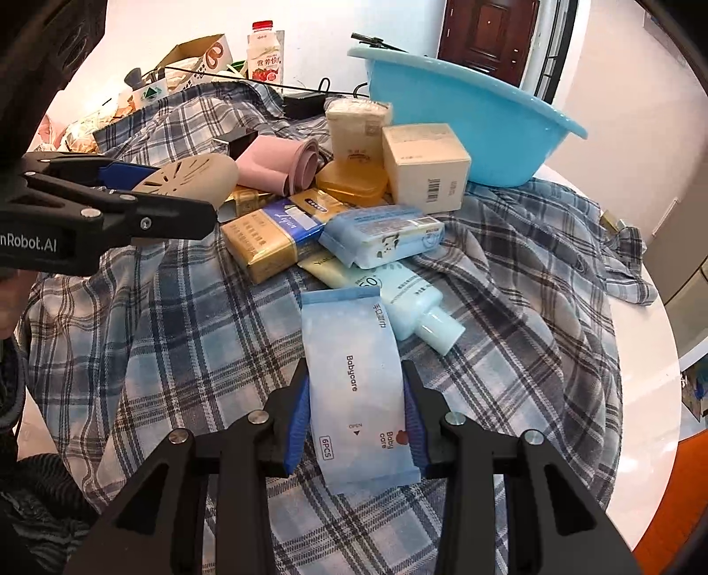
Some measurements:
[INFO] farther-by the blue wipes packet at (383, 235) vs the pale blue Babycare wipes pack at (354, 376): 2.1 inches
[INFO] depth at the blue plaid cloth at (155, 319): 5.7 inches
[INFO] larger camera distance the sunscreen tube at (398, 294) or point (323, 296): the sunscreen tube at (398, 294)
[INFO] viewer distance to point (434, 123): 7.4 inches
